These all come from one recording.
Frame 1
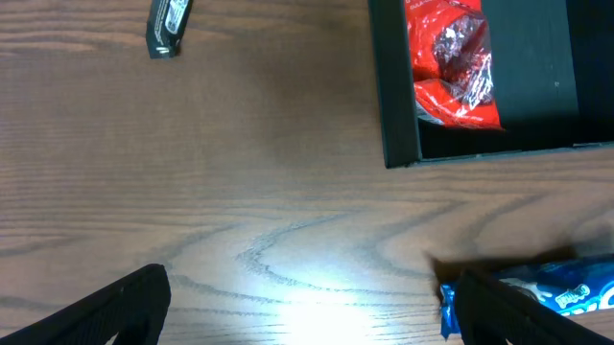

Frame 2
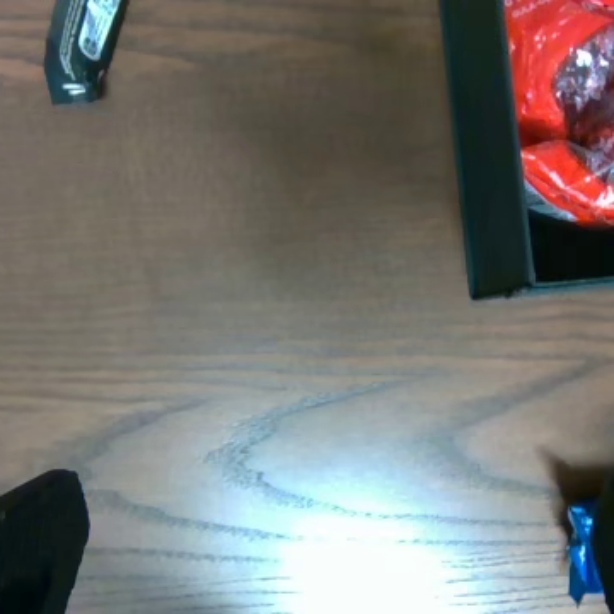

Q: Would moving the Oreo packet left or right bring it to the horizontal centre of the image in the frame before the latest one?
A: Right.
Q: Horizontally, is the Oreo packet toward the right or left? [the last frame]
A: Left.
